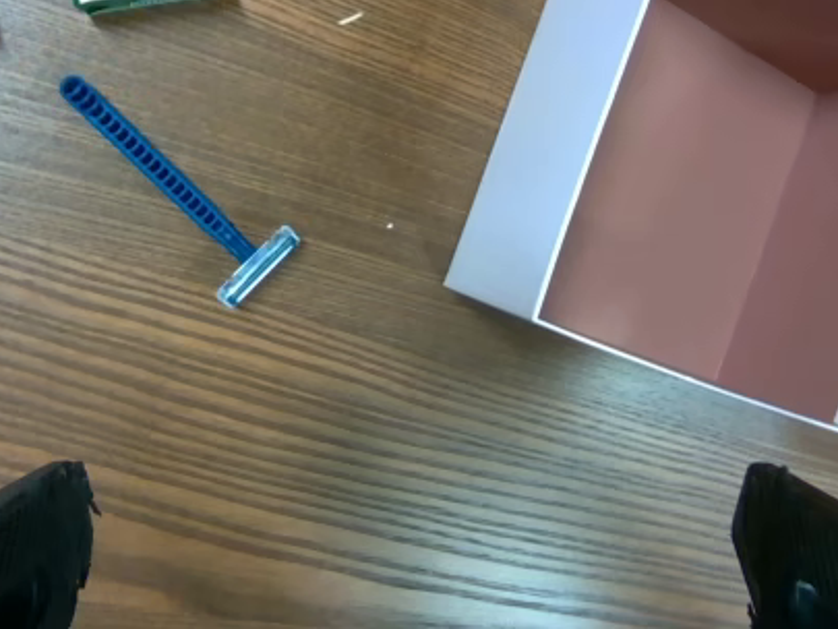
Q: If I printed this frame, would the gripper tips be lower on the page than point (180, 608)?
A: no
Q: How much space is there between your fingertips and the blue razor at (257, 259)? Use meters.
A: 0.216 meters
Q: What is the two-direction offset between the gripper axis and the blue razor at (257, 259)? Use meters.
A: left 0.070 meters / down 0.059 meters
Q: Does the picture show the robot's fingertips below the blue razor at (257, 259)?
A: yes
